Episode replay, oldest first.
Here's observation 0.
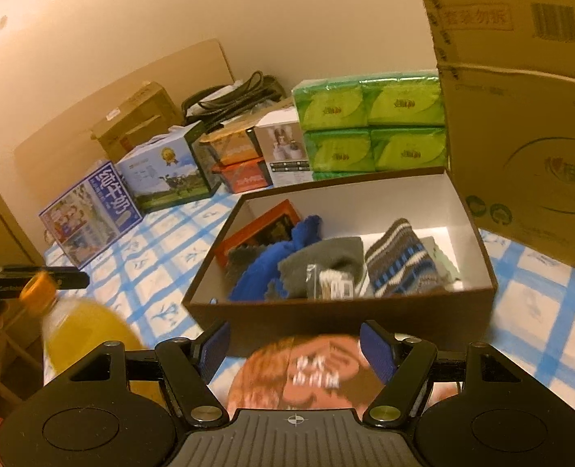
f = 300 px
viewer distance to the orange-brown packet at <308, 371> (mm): 258
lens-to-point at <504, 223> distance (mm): 389
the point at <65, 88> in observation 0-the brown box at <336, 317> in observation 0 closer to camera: brown box at <336, 317> in observation 0
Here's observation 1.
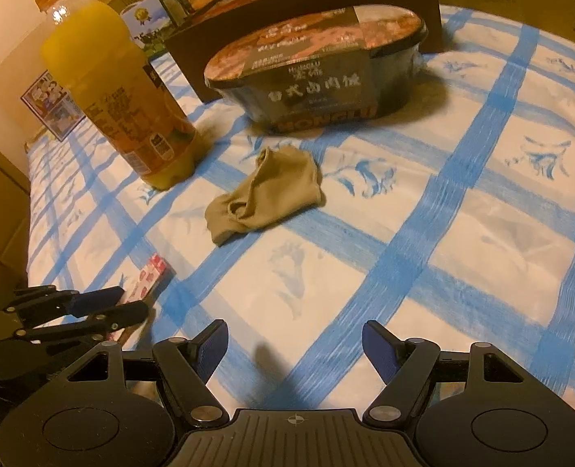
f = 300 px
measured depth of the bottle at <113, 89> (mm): 225
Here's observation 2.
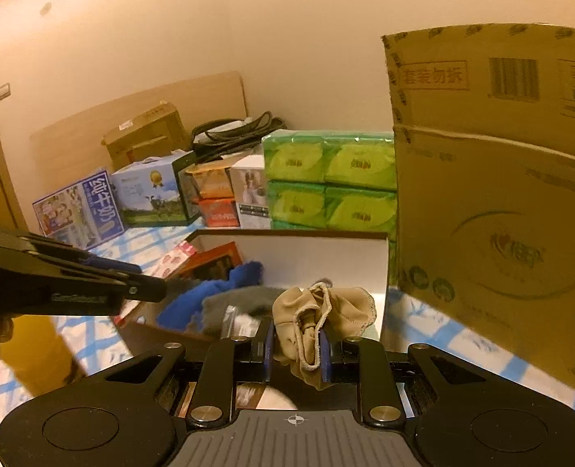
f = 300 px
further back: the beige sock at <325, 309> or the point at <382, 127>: point at <382, 127>
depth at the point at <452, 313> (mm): 392
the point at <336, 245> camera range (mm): 464
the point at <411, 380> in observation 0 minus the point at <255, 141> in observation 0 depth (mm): -646
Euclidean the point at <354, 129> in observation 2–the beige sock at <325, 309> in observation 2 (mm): 1161
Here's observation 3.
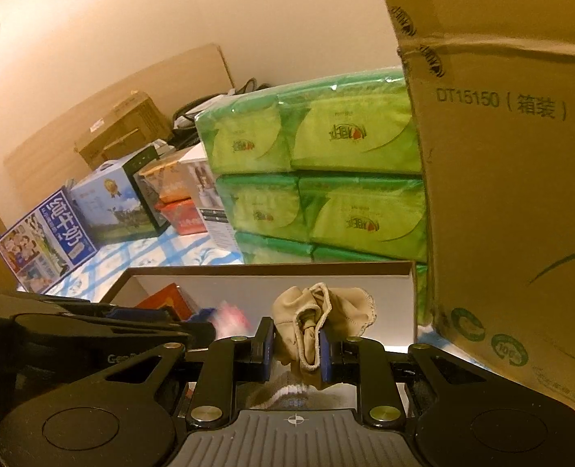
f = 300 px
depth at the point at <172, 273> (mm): 327
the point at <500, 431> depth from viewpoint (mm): 40
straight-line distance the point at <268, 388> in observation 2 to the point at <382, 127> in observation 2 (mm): 1021
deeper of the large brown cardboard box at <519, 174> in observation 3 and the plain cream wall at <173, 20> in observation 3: plain cream wall
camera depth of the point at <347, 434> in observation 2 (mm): 49
